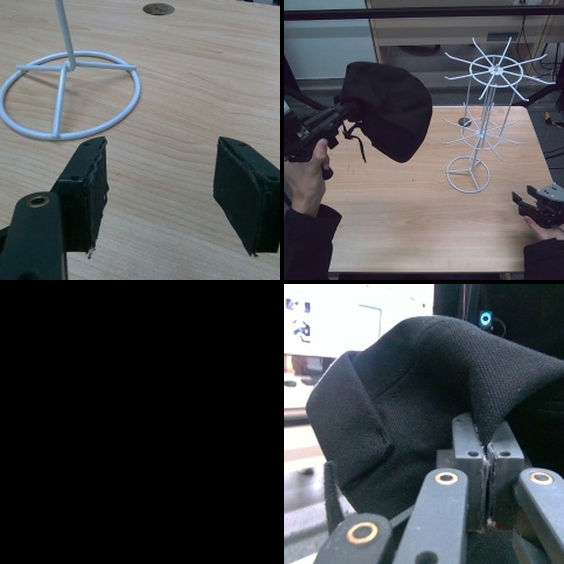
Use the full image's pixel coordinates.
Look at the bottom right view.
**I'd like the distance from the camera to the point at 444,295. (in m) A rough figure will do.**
Estimated at 1.43 metres.

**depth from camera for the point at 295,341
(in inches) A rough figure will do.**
Approximately 66 inches.

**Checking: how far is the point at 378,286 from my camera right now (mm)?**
It's 1898 millimetres away.

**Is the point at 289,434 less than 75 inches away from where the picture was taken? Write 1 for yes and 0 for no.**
1

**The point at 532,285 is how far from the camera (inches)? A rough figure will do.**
48 inches.

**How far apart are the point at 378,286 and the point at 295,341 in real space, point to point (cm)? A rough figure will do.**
approx 68 centimetres

